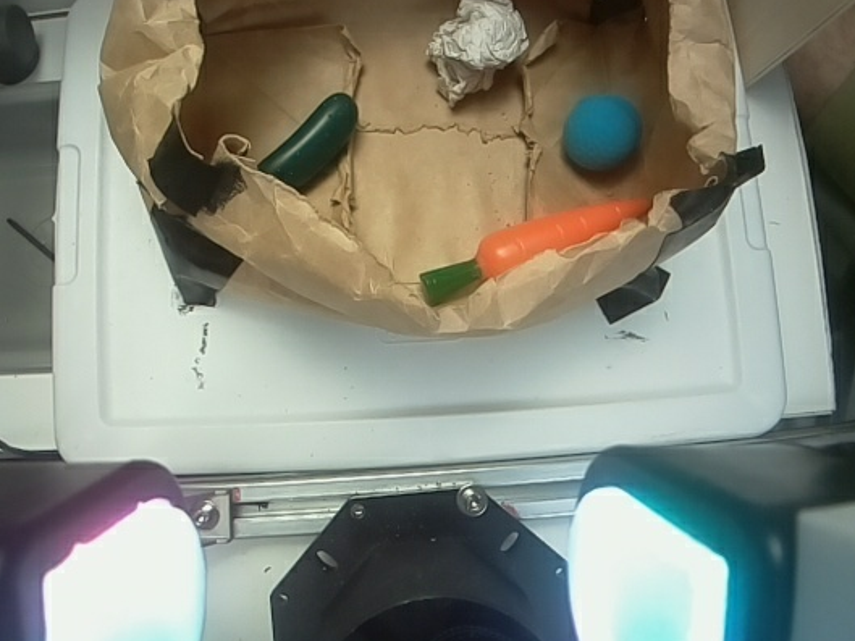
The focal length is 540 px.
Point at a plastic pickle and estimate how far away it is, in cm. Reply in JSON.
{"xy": [307, 139], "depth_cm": 27.5}
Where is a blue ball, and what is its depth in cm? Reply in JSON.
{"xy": [602, 129], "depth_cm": 26.2}
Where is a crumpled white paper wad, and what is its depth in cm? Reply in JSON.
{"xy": [477, 37], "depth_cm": 26.1}
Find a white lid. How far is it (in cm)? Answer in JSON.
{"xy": [404, 385], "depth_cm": 28.6}
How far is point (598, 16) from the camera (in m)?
0.293
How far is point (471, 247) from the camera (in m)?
0.296
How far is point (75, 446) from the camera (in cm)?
28.2
